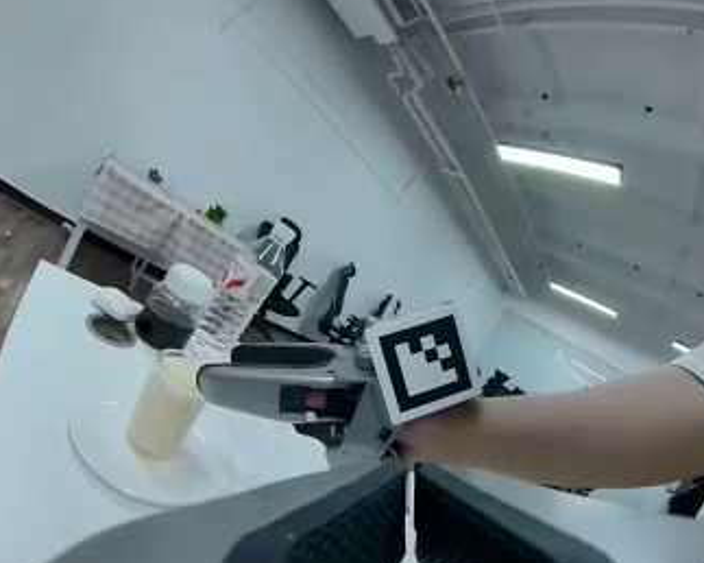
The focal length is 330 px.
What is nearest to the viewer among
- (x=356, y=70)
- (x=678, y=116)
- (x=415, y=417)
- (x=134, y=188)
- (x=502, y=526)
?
(x=502, y=526)

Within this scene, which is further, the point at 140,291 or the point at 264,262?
the point at 140,291

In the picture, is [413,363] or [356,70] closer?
[413,363]

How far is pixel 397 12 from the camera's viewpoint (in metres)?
2.226

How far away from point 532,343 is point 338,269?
3814 millimetres

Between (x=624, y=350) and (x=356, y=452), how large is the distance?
20.392ft

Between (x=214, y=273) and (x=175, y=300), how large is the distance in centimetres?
167.3

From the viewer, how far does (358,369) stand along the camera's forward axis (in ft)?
0.731

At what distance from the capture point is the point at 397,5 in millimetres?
2193

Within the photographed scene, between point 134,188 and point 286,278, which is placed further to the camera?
point 286,278

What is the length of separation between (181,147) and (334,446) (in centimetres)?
302.2

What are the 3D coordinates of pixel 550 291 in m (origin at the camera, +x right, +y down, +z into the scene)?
(3.597, 0.136, 5.326)

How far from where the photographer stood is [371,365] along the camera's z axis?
21.8 cm

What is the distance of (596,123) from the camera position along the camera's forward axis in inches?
102.24

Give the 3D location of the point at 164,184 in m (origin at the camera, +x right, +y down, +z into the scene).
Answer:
(-1.570, -0.812, 2.631)

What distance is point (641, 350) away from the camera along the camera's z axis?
415.2 cm

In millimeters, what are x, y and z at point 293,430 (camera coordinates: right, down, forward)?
(-86, 205, 434)

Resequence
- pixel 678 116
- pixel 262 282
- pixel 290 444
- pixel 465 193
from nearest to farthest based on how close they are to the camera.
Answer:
pixel 290 444
pixel 262 282
pixel 678 116
pixel 465 193

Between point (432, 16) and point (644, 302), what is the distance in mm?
5349

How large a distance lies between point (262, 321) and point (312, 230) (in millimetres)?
1110

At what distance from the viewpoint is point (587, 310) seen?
4.927m

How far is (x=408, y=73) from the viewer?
283.3cm

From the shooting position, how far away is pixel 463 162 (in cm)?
400.2
